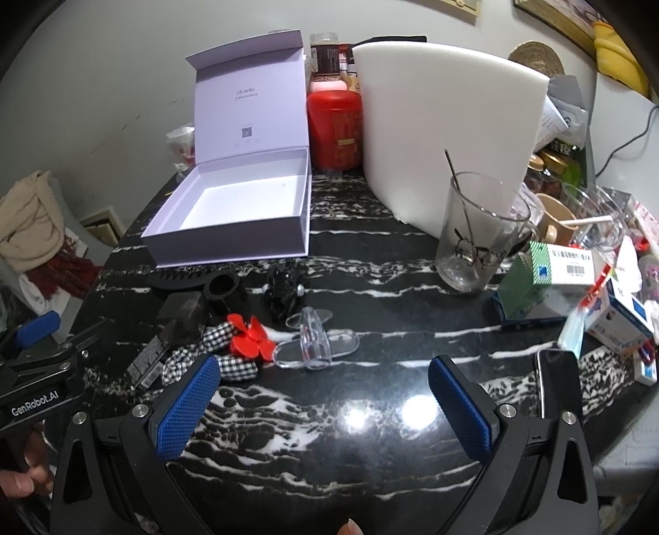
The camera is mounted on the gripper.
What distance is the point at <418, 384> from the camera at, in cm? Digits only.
19.4

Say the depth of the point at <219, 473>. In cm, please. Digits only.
14.8

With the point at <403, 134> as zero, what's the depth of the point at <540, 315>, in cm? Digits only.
-6.3

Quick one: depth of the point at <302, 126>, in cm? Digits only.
38.7

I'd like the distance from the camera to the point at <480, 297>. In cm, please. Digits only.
24.8

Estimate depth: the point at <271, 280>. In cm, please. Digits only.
25.3

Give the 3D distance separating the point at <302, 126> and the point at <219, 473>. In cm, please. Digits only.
49.3

